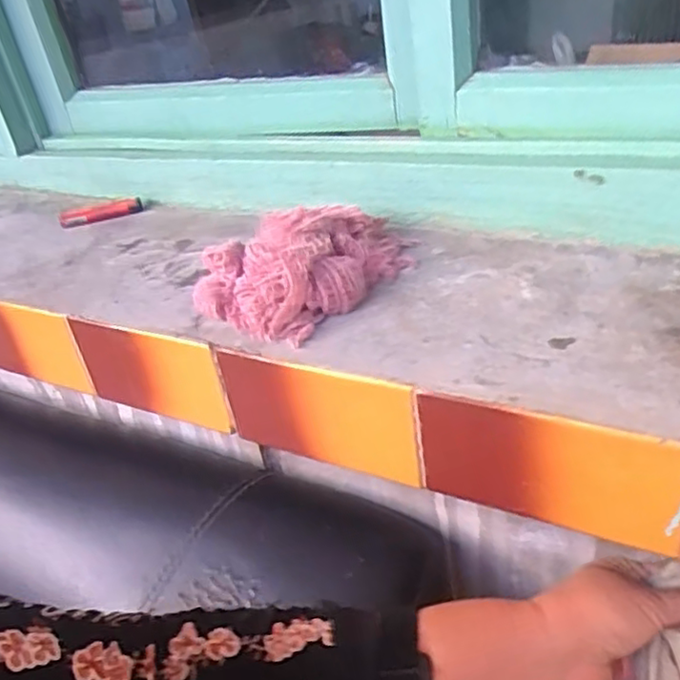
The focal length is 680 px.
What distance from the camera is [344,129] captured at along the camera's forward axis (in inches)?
26.62

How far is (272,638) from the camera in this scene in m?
0.329

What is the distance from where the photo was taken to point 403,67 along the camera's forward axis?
0.619 metres

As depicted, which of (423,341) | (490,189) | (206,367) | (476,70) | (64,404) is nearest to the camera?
(423,341)

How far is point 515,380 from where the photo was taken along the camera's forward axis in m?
0.371

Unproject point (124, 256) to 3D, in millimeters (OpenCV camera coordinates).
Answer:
(-194, -73, 641)

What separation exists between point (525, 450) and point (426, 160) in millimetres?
295

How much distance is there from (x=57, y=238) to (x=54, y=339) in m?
0.181

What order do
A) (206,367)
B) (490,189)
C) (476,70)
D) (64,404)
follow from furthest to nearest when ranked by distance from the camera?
(64,404) → (476,70) → (490,189) → (206,367)

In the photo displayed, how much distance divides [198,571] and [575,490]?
289 millimetres

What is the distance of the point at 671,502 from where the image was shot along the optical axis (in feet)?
1.046

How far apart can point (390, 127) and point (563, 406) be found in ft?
1.292

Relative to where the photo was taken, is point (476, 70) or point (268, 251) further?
point (476, 70)

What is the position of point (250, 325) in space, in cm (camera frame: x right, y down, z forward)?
(-6.0, -0.8, 47.0)

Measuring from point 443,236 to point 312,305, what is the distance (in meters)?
0.148

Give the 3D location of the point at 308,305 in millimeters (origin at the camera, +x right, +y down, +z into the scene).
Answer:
(-20, -22, 463)

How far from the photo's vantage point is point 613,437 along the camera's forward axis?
12.55 inches

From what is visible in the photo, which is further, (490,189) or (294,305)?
(490,189)

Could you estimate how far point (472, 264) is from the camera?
0.503 metres

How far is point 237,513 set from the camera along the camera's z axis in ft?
1.710

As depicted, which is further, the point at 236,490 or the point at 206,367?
the point at 236,490

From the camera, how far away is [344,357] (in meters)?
0.424

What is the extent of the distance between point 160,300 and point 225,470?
15.2 centimetres
